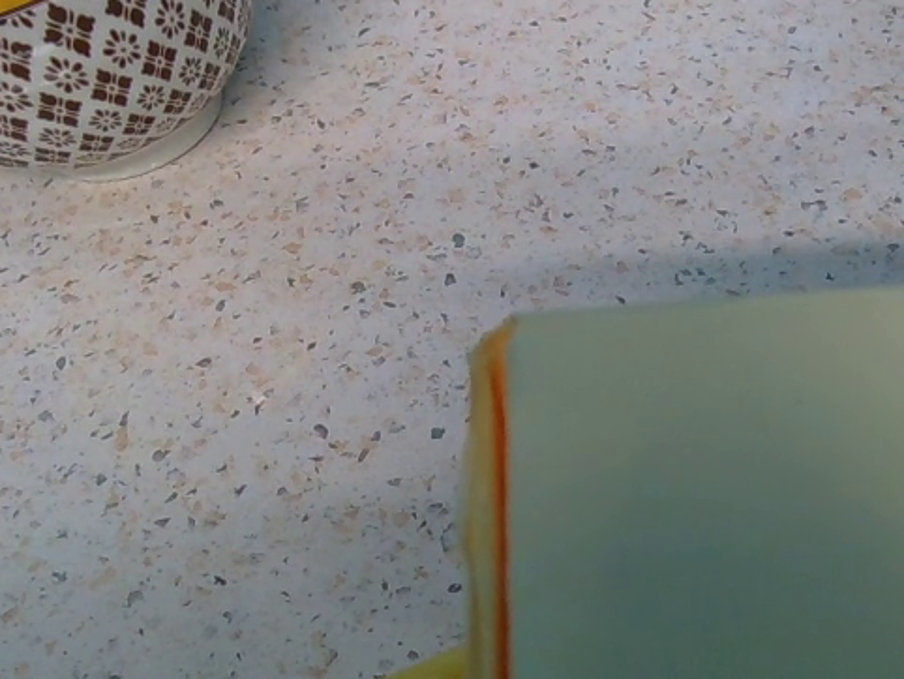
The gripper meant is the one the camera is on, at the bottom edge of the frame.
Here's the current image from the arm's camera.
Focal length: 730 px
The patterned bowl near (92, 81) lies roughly 15 centimeters from the fingertips.
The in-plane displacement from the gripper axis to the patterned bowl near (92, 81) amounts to 10 centimeters left and 6 centimeters up.
